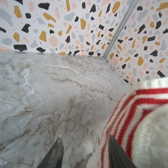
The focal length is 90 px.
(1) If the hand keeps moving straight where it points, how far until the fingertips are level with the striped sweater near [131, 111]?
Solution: Approximately 0.039 m.
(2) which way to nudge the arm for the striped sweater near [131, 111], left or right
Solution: Looks like right.
